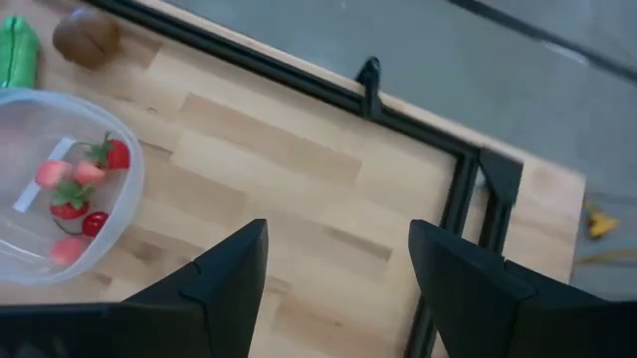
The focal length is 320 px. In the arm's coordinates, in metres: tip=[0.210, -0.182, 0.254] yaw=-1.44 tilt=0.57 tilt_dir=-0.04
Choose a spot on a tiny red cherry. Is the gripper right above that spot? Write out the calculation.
Tiny red cherry: pixel (94, 222)
Spot straight below the gripper: (300, 242)
Gap right in the picture ≈ -0.207 m
Gap up in the picture ≈ 0.018 m
Picture right, in the arm's axes = (cos(yaw), sin(yaw)) = (cos(-1.44), sin(-1.44)) = (0.130, -0.991)
Picture up, in the arm's axes = (-sin(yaw), cos(yaw)) = (0.991, 0.130)
Move = gap right × picture right + gap up × picture up = -0.207 × (0.130, -0.991) + 0.018 × (0.991, 0.130) = (-0.009, 0.207) m
Target = tip + move = (0.210, -0.182) + (-0.009, 0.207) = (0.201, 0.025) m
Length of the move = √((-0.009)² + 0.207²) = 0.207 m
Lined up (within 0.02 m)? 0.207 ≥ 0.02, so no
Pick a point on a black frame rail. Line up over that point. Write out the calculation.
Black frame rail: pixel (476, 158)
Spot straight below the gripper: (300, 242)
Gap right in the picture ≈ 0.213 m
Gap up in the picture ≈ 0.102 m
Picture right, in the arm's axes = (cos(yaw), sin(yaw)) = (cos(-1.44), sin(-1.44)) = (0.130, -0.991)
Picture up, in the arm's axes = (-sin(yaw), cos(yaw)) = (0.991, 0.130)
Move = gap right × picture right + gap up × picture up = 0.213 × (0.130, -0.991) + 0.102 × (0.991, 0.130) = (0.129, -0.198) m
Target = tip + move = (0.210, -0.182) + (0.129, -0.198) = (0.339, -0.380) m
Length of the move = √(0.129² + (-0.198)²) = 0.236 m
Lined up to begin with (within 0.02 m)? 0.236 ≥ 0.02, so no
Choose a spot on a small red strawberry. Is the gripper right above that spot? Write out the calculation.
Small red strawberry: pixel (109, 153)
Spot straight below the gripper: (300, 242)
Gap right in the picture ≈ -0.197 m
Gap up in the picture ≈ 0.086 m
Picture right, in the arm's axes = (cos(yaw), sin(yaw)) = (cos(-1.44), sin(-1.44)) = (0.130, -0.991)
Picture up, in the arm's axes = (-sin(yaw), cos(yaw)) = (0.991, 0.130)
Move = gap right × picture right + gap up × picture up = -0.197 × (0.130, -0.991) + 0.086 × (0.991, 0.130) = (0.060, 0.206) m
Target = tip + move = (0.210, -0.182) + (0.060, 0.206) = (0.270, 0.024) m
Length of the move = √(0.060² + 0.206²) = 0.215 m
Lined up (within 0.02 m)? 0.215 ≥ 0.02, so no
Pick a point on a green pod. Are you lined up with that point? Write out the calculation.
Green pod: pixel (18, 38)
Spot straight below the gripper: (300, 242)
Gap right in the picture ≈ -0.303 m
Gap up in the picture ≈ 0.209 m
Picture right, in the arm's axes = (cos(yaw), sin(yaw)) = (cos(-1.44), sin(-1.44)) = (0.130, -0.991)
Picture up, in the arm's axes = (-sin(yaw), cos(yaw)) = (0.991, 0.130)
Move = gap right × picture right + gap up × picture up = -0.303 × (0.130, -0.991) + 0.209 × (0.991, 0.130) = (0.168, 0.327) m
Target = tip + move = (0.210, -0.182) + (0.168, 0.327) = (0.378, 0.145) m
Length of the move = √(0.168² + 0.327²) = 0.368 m
Lined up (within 0.02 m)? 0.368 ≥ 0.02, so no
